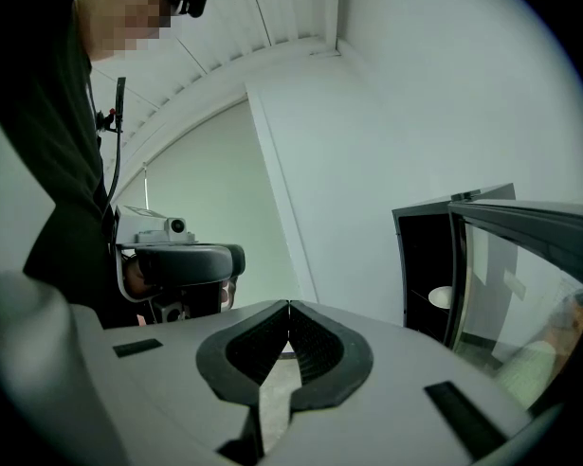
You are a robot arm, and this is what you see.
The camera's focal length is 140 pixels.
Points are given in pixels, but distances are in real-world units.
Operator: Pixel column 229, row 237 from pixel column 365, row 279, distance?
Robot: Approximately 1.099 metres.
Operator: Which of pixel column 349, row 280 and pixel column 275, row 309 is at the front, depth-wise?
Robot: The closer one is pixel column 275, row 309.
Operator: Which one is more distant from the lens: pixel column 229, row 237 or pixel column 315, row 308?
Robot: Pixel column 229, row 237.
Operator: distance between pixel column 349, row 280 and pixel column 275, row 309?
Robot: 0.965 metres
